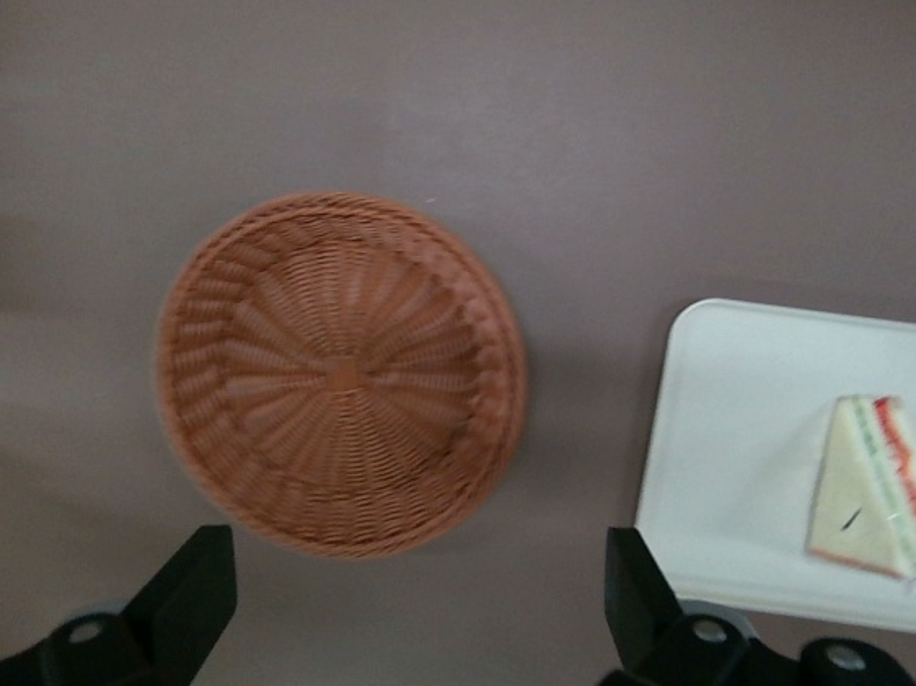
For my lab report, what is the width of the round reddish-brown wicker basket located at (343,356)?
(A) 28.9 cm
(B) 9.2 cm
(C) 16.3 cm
(A) 28.9 cm
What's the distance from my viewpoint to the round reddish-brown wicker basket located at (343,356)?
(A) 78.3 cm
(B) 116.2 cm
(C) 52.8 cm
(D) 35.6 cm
(C) 52.8 cm
